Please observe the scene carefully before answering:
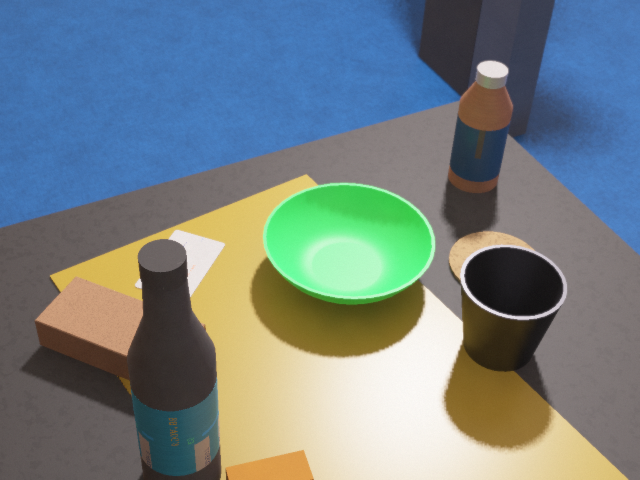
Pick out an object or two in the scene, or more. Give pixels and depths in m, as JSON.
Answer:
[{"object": "cup", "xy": [512, 294], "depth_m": 0.871}]

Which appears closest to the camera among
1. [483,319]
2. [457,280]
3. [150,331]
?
[150,331]

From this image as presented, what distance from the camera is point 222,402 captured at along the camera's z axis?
81.0cm

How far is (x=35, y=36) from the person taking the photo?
2.464 meters

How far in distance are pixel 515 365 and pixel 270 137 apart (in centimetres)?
141.6

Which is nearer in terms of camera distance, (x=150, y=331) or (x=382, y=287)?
(x=150, y=331)

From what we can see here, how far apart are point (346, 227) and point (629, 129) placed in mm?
1493

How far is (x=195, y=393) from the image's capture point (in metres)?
0.655

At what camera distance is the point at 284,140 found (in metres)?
2.181

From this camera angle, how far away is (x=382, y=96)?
2.327 metres

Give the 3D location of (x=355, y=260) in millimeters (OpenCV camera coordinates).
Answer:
(34, 20, 937)

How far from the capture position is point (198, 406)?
2.185 ft

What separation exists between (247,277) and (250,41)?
1.662 meters

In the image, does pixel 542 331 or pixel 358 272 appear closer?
pixel 542 331

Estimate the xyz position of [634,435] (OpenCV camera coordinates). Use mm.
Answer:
(259, 161, 804)

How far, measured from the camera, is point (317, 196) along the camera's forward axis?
3.152 ft

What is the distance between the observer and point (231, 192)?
3.330 ft

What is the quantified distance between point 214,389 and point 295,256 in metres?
0.274
